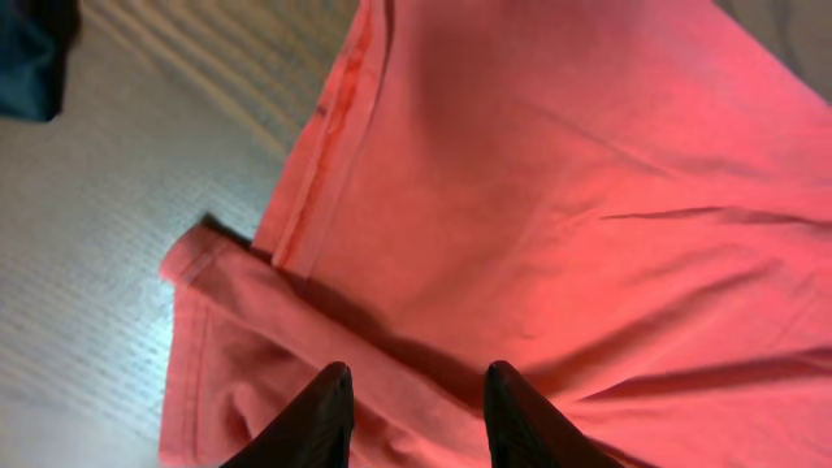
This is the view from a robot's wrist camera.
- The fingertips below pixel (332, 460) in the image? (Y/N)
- N
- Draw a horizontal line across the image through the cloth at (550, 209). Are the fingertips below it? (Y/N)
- Y
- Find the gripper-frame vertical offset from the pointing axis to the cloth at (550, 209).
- down by 2.5 cm
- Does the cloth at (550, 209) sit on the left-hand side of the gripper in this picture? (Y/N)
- N
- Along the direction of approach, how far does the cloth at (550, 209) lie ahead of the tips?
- 16.0 cm
